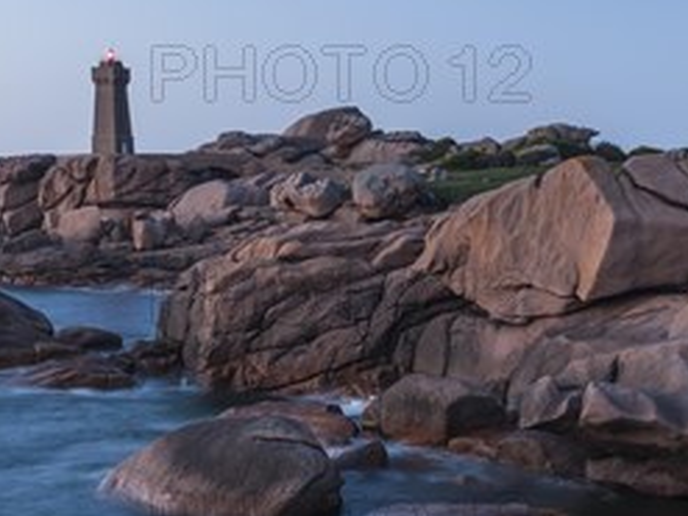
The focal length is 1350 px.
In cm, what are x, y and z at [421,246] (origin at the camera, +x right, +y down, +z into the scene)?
(212, -29, 3672)

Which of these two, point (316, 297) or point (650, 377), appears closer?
point (650, 377)

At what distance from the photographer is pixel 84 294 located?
68967 mm

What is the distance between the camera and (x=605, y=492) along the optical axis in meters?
25.2

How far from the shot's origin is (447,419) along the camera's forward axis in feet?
95.6

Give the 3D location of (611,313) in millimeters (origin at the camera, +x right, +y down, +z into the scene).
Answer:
(6091, 1264, 30573)

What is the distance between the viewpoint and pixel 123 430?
112 ft

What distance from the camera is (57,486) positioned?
28317 millimetres

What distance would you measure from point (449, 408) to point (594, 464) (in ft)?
14.2

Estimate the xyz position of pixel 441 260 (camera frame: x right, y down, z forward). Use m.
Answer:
(2.51, 0.08, 34.84)

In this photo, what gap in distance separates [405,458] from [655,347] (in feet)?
20.4

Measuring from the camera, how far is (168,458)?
2567 cm

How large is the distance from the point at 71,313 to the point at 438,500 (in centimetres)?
3728

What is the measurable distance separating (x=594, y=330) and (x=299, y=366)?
31.5ft

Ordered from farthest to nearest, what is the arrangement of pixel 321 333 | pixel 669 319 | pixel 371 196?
1. pixel 371 196
2. pixel 321 333
3. pixel 669 319

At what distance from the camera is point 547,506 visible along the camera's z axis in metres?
24.5

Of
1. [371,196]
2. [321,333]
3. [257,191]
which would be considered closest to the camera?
[321,333]

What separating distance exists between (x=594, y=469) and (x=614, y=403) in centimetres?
258

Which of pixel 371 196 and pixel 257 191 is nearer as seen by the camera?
pixel 371 196

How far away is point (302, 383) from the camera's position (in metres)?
36.8

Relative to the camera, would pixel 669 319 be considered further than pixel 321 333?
No

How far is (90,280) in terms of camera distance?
72.4 metres

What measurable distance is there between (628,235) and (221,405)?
484 inches
